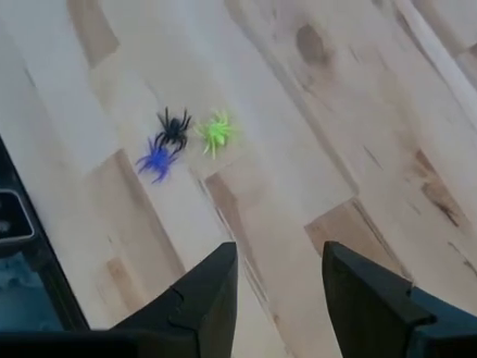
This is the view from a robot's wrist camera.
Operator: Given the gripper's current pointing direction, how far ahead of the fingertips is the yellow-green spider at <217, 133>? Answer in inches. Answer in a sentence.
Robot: Along the gripper's pointing direction, the yellow-green spider at <217, 133> lies ahead of the fingertips by 6.1 in.
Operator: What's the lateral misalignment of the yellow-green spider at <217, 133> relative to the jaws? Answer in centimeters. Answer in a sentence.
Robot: The left-right offset of the yellow-green spider at <217, 133> with respect to the end effector is 3.4 cm to the left.
